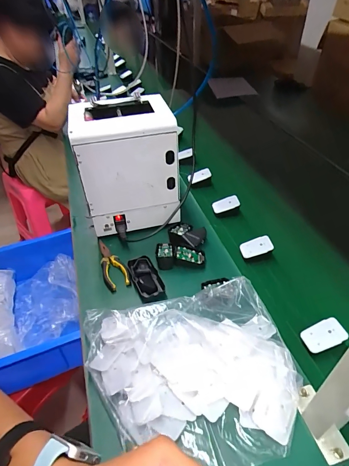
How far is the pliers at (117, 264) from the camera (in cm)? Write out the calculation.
Edge pixels: (100, 240), (114, 292)
True size parallel to the image plane ≈ 12.1 cm
Apparent size = √((114 − 100)² + (292 − 240)²) = 54 px
Focal length ≈ 310 px
Depth = focal length × true size / apparent size = 310 × 12.1 / 54 = 69.5 cm
